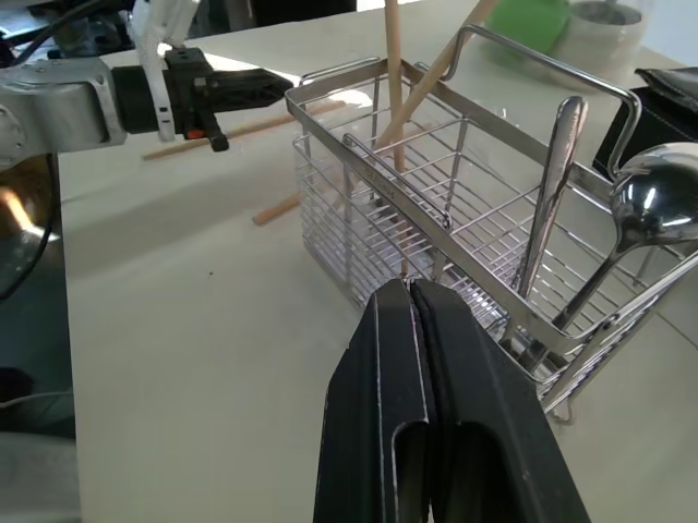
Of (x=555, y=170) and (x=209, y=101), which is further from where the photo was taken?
(x=209, y=101)

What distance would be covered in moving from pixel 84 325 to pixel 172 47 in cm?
22.2

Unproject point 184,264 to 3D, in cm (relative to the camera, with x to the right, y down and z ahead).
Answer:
(-12.7, 0.2, 34.4)

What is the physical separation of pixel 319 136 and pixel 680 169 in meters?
0.172

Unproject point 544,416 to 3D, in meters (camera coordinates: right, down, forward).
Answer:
(0.028, 0.022, 0.061)

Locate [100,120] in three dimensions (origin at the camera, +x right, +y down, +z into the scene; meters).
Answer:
(-0.184, -0.107, 0.322)

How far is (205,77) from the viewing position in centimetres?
33.0

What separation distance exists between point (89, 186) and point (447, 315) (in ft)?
1.401

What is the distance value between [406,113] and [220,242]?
0.603 ft

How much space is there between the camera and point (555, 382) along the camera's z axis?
0.635 feet

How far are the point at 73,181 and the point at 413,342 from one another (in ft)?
1.462

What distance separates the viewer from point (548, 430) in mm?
59

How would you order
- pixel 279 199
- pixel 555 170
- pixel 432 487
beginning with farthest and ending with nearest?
pixel 279 199 → pixel 555 170 → pixel 432 487

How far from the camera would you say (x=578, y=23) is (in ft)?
1.693

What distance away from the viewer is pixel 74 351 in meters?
0.295

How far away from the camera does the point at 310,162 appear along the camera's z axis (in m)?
0.276

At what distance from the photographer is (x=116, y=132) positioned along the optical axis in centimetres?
33.3

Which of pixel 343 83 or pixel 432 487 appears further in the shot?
pixel 343 83

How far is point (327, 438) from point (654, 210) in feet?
0.630

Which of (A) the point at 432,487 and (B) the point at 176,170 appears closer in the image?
(A) the point at 432,487

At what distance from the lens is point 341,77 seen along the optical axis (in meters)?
0.270

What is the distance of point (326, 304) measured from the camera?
1.038 ft

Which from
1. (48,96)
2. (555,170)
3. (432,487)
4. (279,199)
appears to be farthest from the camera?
(279,199)
